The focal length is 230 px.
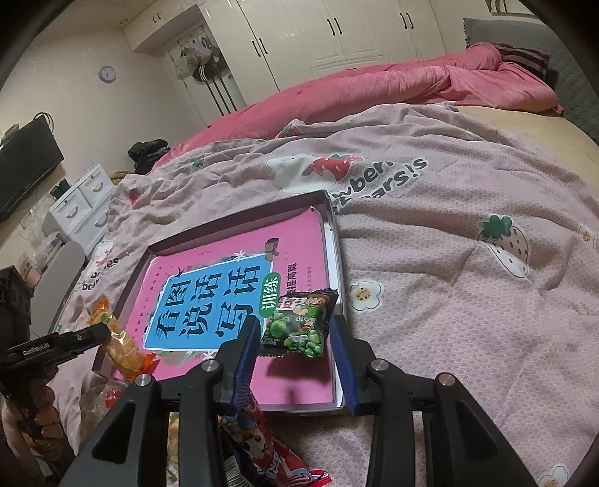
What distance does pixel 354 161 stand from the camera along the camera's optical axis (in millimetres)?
269

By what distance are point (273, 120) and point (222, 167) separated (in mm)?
210

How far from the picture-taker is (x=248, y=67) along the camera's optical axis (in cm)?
173.4

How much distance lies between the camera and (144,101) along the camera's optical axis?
5.594 feet

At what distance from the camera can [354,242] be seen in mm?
229

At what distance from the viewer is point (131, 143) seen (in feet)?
5.334

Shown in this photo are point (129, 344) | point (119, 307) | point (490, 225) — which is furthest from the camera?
point (119, 307)

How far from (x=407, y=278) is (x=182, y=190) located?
1.569 ft

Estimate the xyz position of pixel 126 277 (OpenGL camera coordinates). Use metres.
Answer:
(-0.303, -0.027, -0.326)

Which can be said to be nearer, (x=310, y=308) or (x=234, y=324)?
(x=310, y=308)

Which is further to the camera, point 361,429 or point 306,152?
point 306,152

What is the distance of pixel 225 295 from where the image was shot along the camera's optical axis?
0.765 ft

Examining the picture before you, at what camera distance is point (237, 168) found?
0.440 m

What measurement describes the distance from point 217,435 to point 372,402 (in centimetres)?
4.9

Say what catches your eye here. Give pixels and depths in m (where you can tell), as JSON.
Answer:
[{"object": "pink strawberry-print cotton sheet", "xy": [430, 262], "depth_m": 0.170}, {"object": "small white drawer chest", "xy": [80, 209]}, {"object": "rumpled pink quilt", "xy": [374, 89], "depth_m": 0.501}, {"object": "green pea packet", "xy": [299, 324], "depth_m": 0.149}]

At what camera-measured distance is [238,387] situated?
0.237 ft

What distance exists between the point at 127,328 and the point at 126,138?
2345 mm

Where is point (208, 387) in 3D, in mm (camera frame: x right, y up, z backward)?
(-30, -43, -66)
